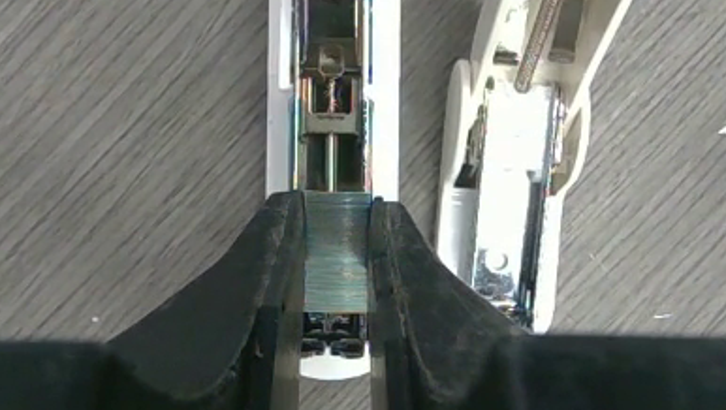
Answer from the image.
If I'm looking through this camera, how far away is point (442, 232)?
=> About 18.5 centimeters
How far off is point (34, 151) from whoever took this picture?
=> About 18.9 centimeters
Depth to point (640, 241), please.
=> About 19.2 centimeters
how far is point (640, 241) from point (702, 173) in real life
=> About 2.2 centimeters
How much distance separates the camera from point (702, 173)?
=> About 19.2 centimeters
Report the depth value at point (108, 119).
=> About 18.9 centimeters
